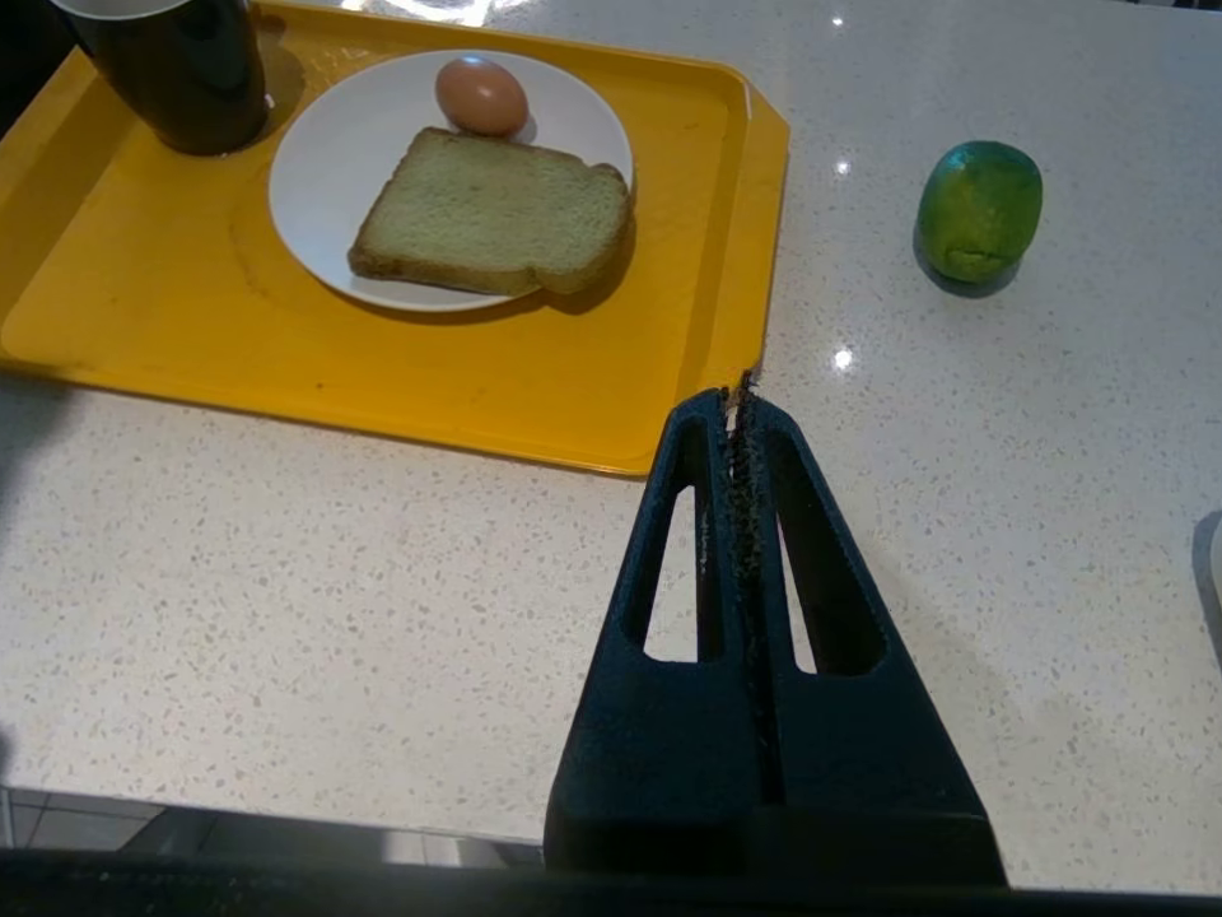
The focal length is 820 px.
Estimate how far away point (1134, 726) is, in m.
0.355
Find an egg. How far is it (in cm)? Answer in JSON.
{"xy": [477, 91], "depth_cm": 46.2}
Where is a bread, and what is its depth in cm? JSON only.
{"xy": [495, 218], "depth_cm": 43.0}
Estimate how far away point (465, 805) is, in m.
0.329
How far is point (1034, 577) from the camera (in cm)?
38.3
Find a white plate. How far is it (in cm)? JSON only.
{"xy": [348, 138], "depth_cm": 47.8}
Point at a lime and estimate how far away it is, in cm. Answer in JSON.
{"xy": [982, 192], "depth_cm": 41.6}
